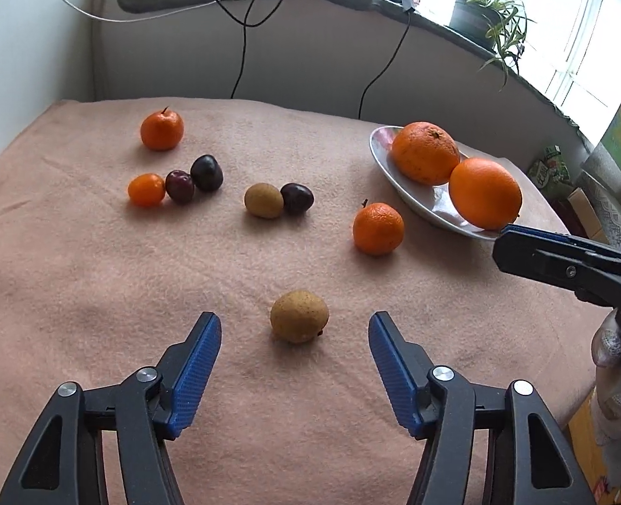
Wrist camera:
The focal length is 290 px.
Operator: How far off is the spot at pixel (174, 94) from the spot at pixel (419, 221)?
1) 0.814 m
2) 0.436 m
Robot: 2)
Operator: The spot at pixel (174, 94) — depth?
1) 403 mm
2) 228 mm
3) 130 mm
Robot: 1)
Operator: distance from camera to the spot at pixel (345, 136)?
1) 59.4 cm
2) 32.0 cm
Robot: 2)
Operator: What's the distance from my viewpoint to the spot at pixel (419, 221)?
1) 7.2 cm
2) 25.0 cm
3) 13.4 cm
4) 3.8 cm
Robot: 2)
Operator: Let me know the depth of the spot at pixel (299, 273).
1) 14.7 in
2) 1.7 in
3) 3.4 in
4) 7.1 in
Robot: 4)
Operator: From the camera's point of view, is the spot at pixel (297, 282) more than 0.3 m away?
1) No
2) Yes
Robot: 1)
